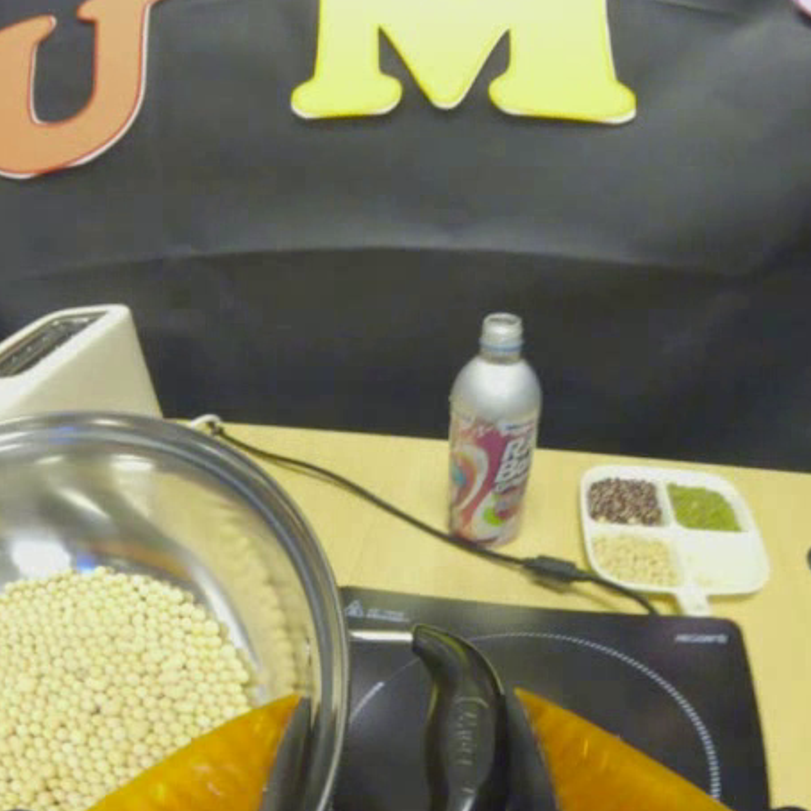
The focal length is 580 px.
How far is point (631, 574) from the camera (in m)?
0.418
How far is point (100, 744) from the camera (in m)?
0.185
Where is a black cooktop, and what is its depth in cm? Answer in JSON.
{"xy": [577, 656], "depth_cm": 31.8}
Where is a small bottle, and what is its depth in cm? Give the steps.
Position in the image: (499, 392)
Edge pixels: (450, 428), (536, 430)
Size in the image = √((536 - 450)² + (430 - 428)²) = 86 px
Real size ≈ 6.2 cm
Distance = focal length × real size / size in the image = 580 × 6.2 / 86 = 41.8 cm
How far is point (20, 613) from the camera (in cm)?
23.7
